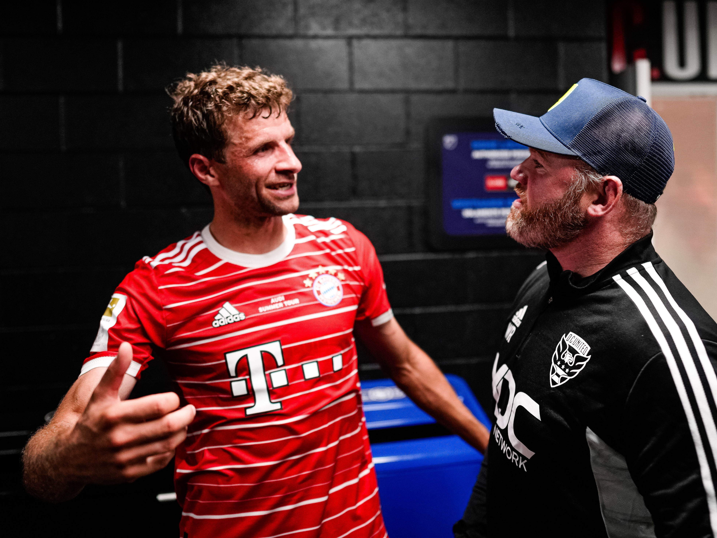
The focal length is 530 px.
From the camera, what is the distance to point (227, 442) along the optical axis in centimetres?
114

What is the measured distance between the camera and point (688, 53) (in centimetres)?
259

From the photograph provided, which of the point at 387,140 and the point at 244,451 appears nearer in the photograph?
the point at 244,451

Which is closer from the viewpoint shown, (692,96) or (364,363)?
(364,363)

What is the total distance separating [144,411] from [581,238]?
0.76 meters

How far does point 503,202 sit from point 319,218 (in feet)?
2.46

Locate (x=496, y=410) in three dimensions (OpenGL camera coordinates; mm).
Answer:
(282, -288, -1076)

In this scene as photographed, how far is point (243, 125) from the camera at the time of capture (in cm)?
122

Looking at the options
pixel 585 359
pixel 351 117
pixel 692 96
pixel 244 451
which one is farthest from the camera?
pixel 692 96

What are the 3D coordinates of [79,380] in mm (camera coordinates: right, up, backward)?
(-528, -211, -1028)

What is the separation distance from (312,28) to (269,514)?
5.57 ft

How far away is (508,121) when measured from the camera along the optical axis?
1.04 metres

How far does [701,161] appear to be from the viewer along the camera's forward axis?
2604 millimetres

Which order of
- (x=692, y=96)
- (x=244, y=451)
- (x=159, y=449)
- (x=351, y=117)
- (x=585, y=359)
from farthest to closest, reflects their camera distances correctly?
(x=692, y=96) > (x=351, y=117) > (x=244, y=451) > (x=585, y=359) > (x=159, y=449)

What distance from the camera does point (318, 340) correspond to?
1.20 metres

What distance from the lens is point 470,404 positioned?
6.10 feet

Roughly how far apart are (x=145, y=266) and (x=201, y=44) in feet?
3.86

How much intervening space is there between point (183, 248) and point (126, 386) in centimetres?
33

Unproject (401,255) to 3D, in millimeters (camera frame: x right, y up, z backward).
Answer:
(176, 54, -2147)

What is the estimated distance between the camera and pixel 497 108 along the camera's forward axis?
1713mm

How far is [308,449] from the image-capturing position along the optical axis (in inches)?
45.6

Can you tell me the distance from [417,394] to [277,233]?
548mm

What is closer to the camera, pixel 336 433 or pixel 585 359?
pixel 585 359
